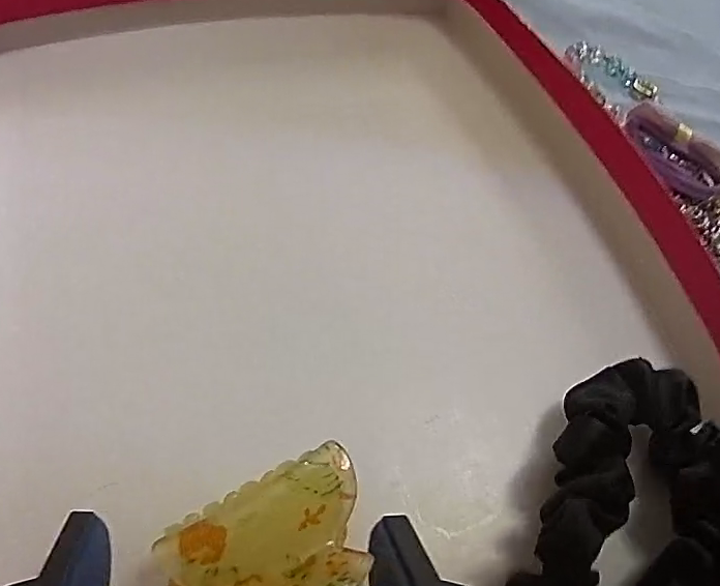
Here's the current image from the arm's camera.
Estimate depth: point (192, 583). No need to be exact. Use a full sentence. The camera's distance to point (192, 583) comes out to 10 cm.
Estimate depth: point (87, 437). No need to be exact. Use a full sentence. The camera's distance to point (87, 437) comes out to 14 cm.
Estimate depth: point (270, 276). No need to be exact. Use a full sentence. The camera's distance to point (270, 276) comes out to 17 cm.
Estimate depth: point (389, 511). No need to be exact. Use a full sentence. The camera's distance to point (389, 511) comes out to 14 cm.
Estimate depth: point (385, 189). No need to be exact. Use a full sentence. The camera's distance to point (385, 189) comes out to 20 cm.
